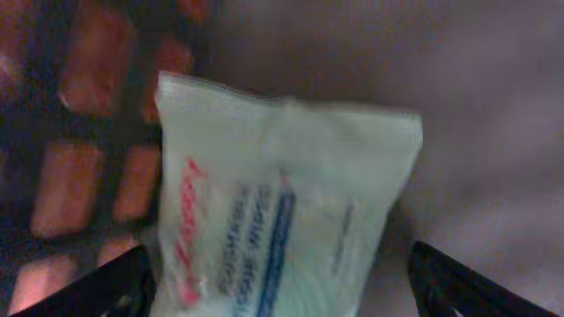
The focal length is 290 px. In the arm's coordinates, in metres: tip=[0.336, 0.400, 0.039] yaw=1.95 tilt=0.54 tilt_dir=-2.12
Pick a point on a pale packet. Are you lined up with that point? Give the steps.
Pale packet: at (282, 202)
Where the gripper would land: (279, 260)
Offset right in the picture ≈ 0.005 m
Offset up in the picture ≈ 0.022 m
Picture right, in the arm's axes = (cos(yaw), sin(yaw)) = (cos(1.95), sin(1.95)) = (-0.370, 0.929)
Picture up, in the arm's axes = (-sin(yaw), cos(yaw)) = (-0.929, -0.370)
Move = offset right · picture right + offset up · picture up = 0.005 · (-0.370, 0.929) + 0.022 · (-0.929, -0.370) = (-0.022, -0.003) m
New position = tip + move = (0.336, 0.400) + (-0.022, -0.003) = (0.314, 0.397) m
Length of the move = √((-0.022)² + (-0.003)²) = 0.022 m
Lined up (within 0.02 m)? 0.022 ≥ 0.02, so no
